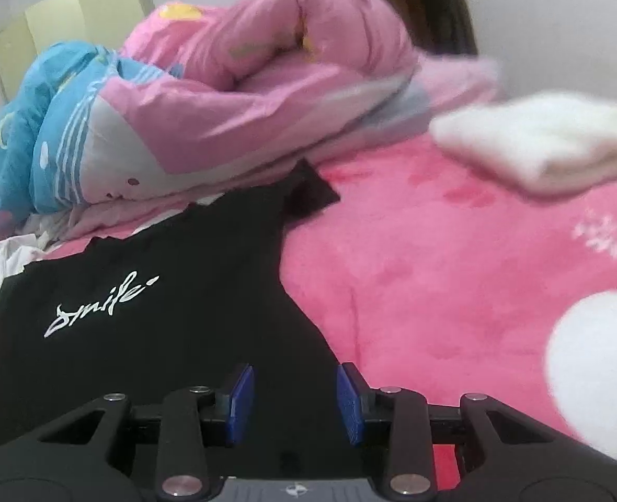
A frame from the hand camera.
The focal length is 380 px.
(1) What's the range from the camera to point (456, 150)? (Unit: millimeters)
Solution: 457
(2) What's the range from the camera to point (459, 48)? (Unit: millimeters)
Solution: 1856
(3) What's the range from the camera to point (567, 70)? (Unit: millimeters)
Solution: 1082
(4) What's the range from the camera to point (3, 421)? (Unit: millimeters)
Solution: 241
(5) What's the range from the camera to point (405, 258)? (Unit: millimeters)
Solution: 305
